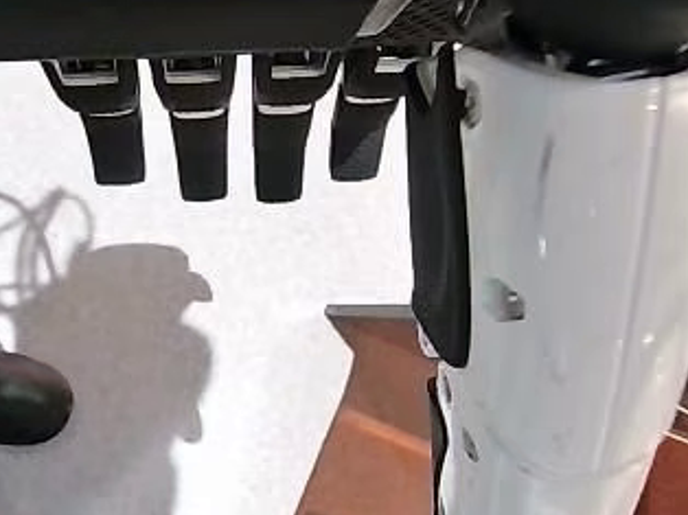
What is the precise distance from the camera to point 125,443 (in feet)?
1.607

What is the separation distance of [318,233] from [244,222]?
6.4 centimetres

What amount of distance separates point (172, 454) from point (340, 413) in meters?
0.138

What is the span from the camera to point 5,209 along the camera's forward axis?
0.475m

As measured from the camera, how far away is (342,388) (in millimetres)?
569

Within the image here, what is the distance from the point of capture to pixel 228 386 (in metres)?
0.529

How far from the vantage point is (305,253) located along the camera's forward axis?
0.573m

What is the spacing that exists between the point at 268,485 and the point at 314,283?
6.25 inches

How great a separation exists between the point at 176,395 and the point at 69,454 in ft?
0.279

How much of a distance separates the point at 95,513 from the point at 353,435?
205mm

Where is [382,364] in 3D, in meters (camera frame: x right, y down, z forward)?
(0.029, 0.088, 0.586)

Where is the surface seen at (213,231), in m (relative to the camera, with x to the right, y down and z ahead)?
(-0.102, -0.020, 0.541)

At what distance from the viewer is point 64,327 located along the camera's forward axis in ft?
1.582

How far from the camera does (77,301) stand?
0.489 meters

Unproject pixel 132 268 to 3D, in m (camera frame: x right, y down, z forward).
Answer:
(-0.157, 0.009, 0.509)

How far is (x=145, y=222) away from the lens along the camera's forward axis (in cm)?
51.8

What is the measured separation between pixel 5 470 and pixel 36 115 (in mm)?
253

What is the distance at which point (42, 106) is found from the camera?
0.495m
